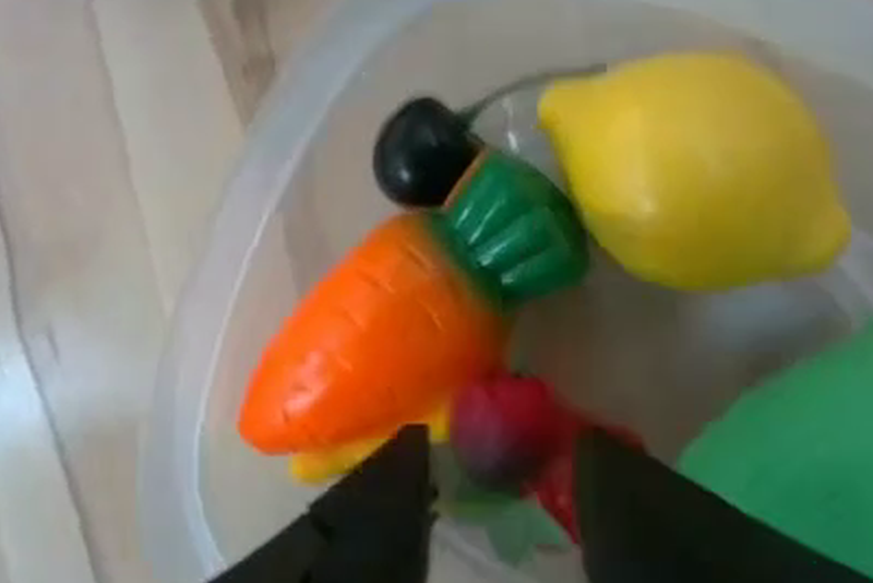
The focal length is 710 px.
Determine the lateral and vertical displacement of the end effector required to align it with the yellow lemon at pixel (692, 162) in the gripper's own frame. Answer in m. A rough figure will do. Right 0.04 metres / up 0.04 metres.
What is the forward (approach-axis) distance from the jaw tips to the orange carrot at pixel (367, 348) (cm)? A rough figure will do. 4 centimetres.
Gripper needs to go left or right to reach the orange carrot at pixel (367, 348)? Left.
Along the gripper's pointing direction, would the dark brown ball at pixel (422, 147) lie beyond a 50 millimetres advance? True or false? True.
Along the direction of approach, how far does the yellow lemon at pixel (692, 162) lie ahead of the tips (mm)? 38 millimetres.
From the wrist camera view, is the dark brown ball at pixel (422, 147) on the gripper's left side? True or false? True.
